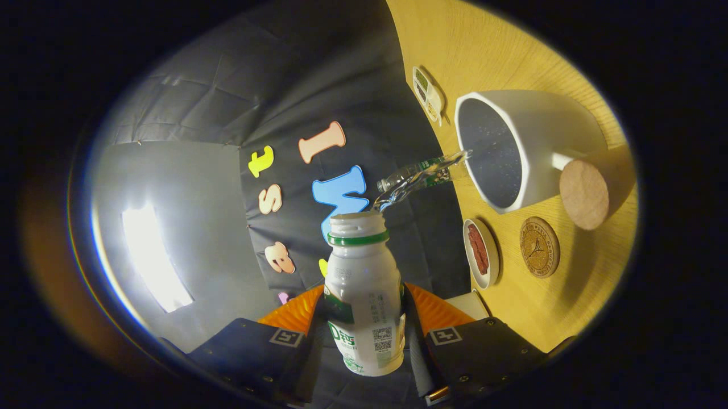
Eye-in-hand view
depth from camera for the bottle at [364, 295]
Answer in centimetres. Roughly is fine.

10 centimetres

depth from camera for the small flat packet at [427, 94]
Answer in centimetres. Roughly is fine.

38 centimetres

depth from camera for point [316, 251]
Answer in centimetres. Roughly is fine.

93 centimetres

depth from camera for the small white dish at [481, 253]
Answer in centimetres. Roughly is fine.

34 centimetres

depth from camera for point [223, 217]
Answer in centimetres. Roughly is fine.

114 centimetres

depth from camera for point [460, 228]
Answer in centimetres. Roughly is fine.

66 centimetres

